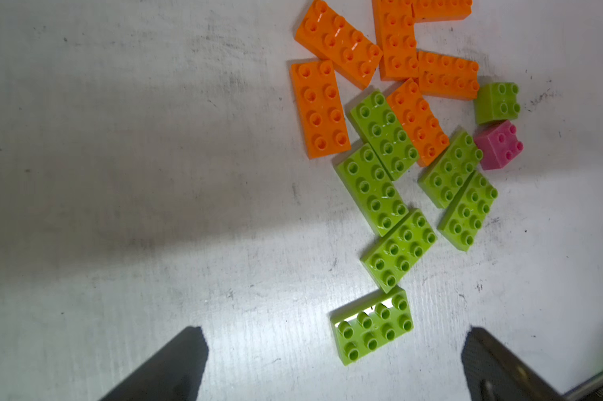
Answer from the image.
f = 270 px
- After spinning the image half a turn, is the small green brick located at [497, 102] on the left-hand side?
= yes
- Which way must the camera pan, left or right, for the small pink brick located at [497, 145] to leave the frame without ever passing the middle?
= left
